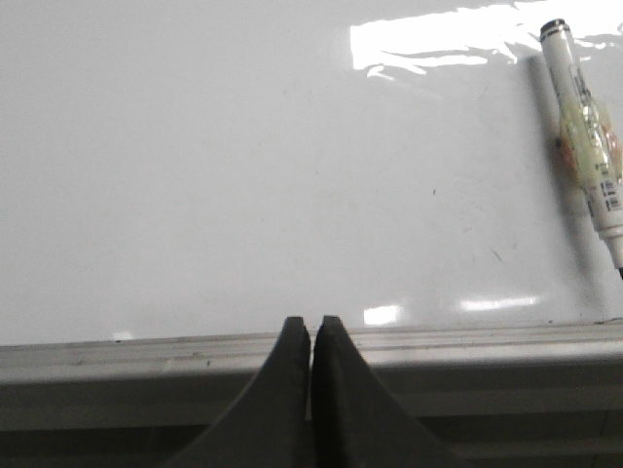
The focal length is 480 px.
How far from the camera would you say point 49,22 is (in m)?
0.30

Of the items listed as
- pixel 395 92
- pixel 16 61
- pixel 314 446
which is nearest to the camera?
pixel 314 446

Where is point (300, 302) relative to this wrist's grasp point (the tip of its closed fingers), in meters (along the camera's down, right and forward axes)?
(0.013, -0.006, 0.136)

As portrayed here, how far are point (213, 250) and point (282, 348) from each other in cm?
17.3

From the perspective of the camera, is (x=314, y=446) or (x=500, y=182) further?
(x=500, y=182)

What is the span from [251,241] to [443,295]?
10.5 cm

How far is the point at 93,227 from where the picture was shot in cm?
26.7

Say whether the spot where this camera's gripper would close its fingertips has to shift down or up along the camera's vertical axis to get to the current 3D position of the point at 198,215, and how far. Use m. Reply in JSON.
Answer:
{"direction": "up", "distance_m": 0.032}

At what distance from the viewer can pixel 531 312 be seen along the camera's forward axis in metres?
0.24

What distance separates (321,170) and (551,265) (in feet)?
0.42

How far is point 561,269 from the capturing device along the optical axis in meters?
0.25

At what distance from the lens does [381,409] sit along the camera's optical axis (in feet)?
0.25

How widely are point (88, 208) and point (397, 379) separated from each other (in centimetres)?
19.1

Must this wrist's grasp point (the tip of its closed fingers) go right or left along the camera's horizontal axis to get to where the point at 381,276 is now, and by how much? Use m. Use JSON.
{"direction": "right", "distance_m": 0.037}

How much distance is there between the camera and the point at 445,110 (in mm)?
265

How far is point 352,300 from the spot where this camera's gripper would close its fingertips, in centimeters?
13.7

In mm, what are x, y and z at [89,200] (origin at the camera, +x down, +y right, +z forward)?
(-8, -125, 270)

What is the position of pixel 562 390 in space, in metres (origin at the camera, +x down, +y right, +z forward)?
(0.089, 0.127, 0.247)

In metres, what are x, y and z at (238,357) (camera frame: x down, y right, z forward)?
(0.073, -0.038, 0.248)

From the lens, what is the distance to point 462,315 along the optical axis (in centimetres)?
24.6

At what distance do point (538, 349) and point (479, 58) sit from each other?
157 millimetres

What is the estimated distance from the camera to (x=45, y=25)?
0.971 ft

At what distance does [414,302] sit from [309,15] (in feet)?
0.57

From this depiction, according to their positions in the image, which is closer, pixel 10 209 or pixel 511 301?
pixel 511 301

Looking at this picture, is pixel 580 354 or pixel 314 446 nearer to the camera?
pixel 314 446

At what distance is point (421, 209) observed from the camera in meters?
0.26

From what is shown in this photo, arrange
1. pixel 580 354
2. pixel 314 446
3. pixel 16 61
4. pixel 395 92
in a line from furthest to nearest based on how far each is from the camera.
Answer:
pixel 16 61 > pixel 395 92 > pixel 580 354 > pixel 314 446
